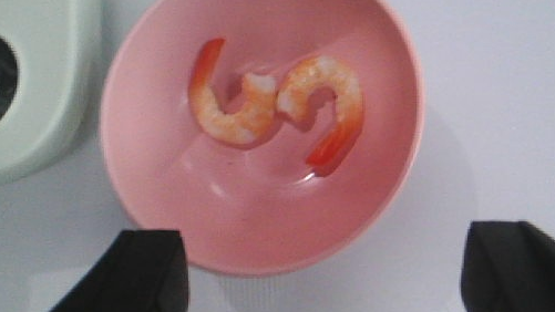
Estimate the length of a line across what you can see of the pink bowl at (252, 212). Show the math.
Physical size ~ 13.1 cm
Opposite edges: (137, 24), (389, 202)
Apparent size = sqrt((389 - 137)**2 + (202 - 24)**2) = 309 px
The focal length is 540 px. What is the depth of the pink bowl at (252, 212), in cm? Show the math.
Depth = focal length * physical size / apparent size = 540 * 13.1 / 309 = 22.9 cm
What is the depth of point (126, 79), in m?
0.24
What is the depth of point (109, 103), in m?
0.23
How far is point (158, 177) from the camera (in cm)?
23.8
